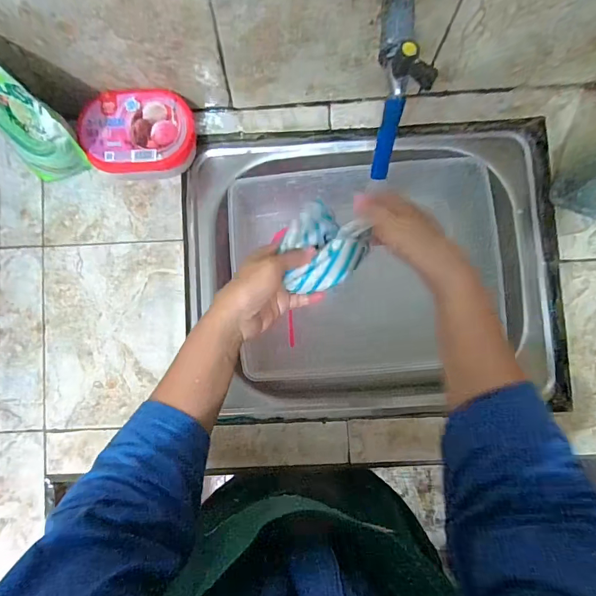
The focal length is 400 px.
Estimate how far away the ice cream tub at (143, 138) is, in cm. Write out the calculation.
Opposite edges: (75, 131), (196, 131)
Real size: about 16.0 cm
Size in the image = 196 - 75 = 121 px
Distance = focal length * real size / size in the image = 400 * 16.0 / 121 = 52.9 cm
